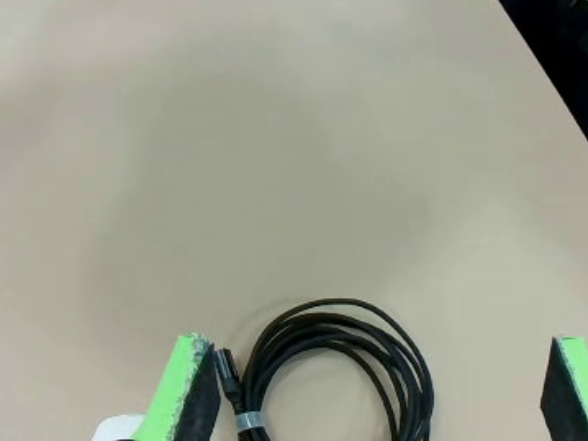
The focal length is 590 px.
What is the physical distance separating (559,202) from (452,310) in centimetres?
16.5

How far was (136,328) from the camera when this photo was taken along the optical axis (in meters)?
0.404

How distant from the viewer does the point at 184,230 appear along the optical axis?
44.3cm

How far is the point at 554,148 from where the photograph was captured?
54.3cm

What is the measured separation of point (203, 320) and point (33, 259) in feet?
0.448

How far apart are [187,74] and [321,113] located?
4.93 inches

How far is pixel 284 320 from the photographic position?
1.333 ft

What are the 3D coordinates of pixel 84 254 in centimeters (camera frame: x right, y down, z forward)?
(-15.6, 2.6, 42.2)

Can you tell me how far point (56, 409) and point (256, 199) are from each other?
0.719 feet

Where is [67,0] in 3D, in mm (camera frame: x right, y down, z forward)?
(-229, -214, 532)

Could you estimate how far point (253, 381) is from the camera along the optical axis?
15.14 inches

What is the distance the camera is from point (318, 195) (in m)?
0.475

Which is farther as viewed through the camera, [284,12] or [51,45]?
[284,12]

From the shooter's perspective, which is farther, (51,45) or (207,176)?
(51,45)

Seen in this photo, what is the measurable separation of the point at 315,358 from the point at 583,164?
13.30 inches

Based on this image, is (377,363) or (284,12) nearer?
(377,363)

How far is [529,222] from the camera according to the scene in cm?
49.8

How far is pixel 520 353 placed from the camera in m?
0.438

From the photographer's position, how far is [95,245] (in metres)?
0.426

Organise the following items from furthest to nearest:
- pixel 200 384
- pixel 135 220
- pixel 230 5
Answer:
1. pixel 230 5
2. pixel 135 220
3. pixel 200 384

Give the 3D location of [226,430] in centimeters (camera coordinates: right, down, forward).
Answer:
(-4.7, 14.1, 38.1)

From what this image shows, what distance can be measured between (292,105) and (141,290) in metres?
0.209

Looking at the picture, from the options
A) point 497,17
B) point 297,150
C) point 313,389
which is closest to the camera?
point 313,389
